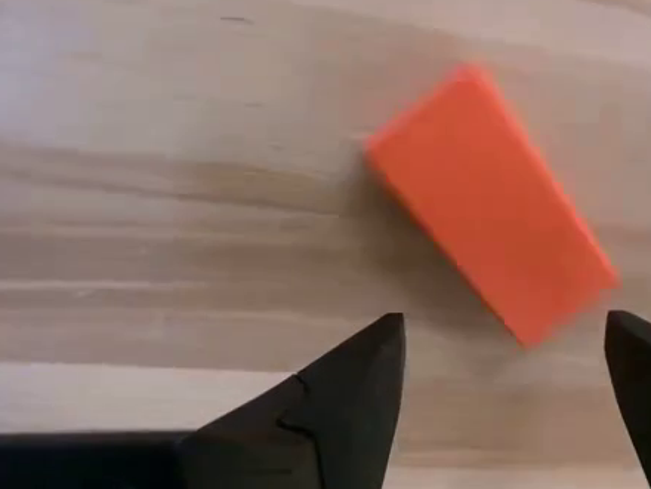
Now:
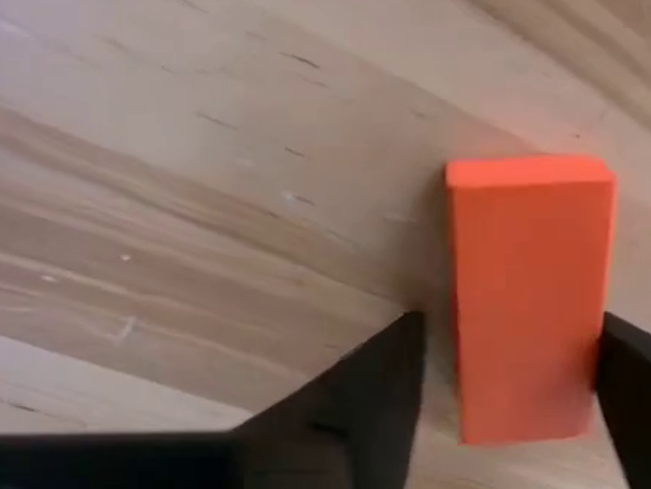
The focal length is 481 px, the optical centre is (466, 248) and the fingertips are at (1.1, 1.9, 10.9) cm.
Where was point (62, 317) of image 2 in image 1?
[104, 328]
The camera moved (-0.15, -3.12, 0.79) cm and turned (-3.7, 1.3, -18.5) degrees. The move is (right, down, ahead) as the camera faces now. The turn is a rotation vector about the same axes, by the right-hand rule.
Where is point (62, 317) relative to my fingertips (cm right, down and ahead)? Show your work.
In image 1: (104, 328)
Lens distortion: small
Corrected for the turn = (104, 328) rotated by (3.7, -1.3, 18.5) degrees = (85, 176)
Shift in y = 176 - 317 = -141 px
Pixels from centre = 176 - 248 = -72 px
Depth = (focal length * move down - pixels from centre * move ahead) / shift = (481 * (-3.12) - (-72) * 0.79) / (-141) = (-1500.72 - (-56.88)) / (-141) = -1443.84 / (-141) = 10.2 cm
Right of the camera = (x - centre x) * depth / focal length = (62 - 466) * 10.2 / 481 = -8.6 cm
Down from the camera = (y - centre y) * depth / focal length = (317 - 248) * 10.2 / 481 = 1.5 cm
From the fingertips = (right, down, depth) - fingertips = (-8.6, 1.5, 10.2) - (1.1, 1.9, 10.9) = (-9.7, -0.4, -0.7) cm
Would the fingertips close on that exact spot? no
